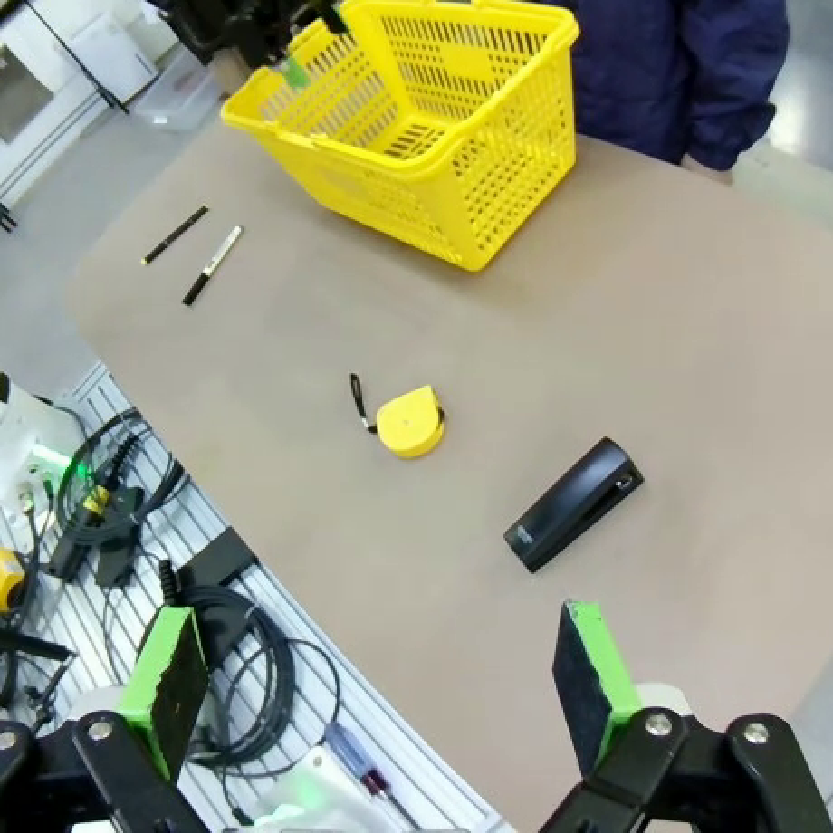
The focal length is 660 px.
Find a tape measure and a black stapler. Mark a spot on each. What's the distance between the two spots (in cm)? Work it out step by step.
Tape measure: at (408, 424), depth ≈ 59.2 cm
Black stapler: at (605, 475), depth ≈ 46.5 cm
Gap in the image plane ≈ 14.5 cm
Depth gap = 59.2 - 46.5 = 12.7 cm
Distance = √(gap in the image plane² + depth gap²) = √(14.5² + 12.7²) = 19.3 cm
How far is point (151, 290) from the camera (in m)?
0.921
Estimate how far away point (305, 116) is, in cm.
76.1
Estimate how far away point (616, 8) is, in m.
0.597
